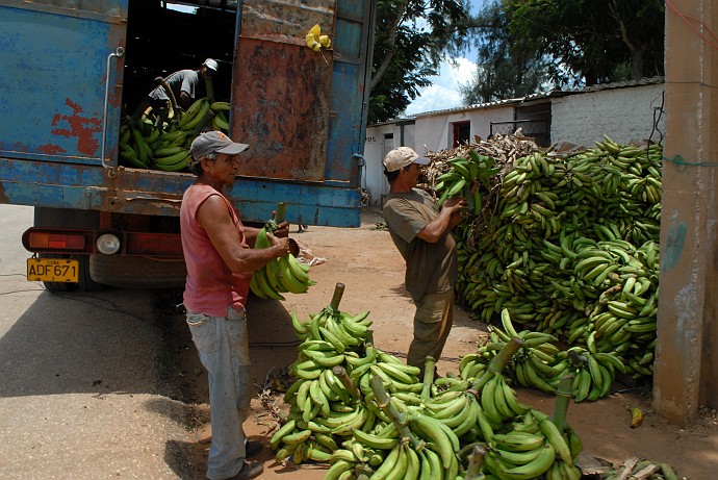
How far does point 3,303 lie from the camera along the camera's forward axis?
280 inches

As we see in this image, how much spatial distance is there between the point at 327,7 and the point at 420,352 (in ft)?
9.58

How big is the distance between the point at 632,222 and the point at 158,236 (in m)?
4.89

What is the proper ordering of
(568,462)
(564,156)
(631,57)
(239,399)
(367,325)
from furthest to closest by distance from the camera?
(631,57) → (564,156) → (367,325) → (239,399) → (568,462)

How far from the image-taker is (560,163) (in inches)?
271

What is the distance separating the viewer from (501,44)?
1259 inches

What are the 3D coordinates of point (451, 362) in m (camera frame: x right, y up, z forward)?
(0.90, -1.20, 5.96)

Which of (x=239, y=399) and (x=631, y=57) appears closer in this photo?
(x=239, y=399)

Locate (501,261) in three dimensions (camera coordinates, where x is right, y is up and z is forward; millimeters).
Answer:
(1650, -254, 7094)

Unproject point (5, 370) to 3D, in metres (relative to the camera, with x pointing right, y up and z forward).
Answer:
(-2.89, -1.06, 5.00)

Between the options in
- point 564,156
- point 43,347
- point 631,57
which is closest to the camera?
point 43,347

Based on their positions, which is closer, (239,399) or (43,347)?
(239,399)

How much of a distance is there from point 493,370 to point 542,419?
1.36ft

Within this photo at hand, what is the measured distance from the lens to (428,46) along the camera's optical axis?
22.8 m

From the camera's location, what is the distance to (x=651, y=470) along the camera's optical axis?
3.40m

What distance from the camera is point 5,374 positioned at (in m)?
4.91

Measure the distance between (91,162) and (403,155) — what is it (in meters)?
2.43

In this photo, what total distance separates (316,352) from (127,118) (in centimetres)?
282

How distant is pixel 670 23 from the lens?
4434 mm

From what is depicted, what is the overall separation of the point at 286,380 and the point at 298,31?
2.93 m

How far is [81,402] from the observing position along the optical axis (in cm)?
450

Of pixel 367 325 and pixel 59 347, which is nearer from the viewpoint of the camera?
pixel 367 325

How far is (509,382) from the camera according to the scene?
5324 millimetres
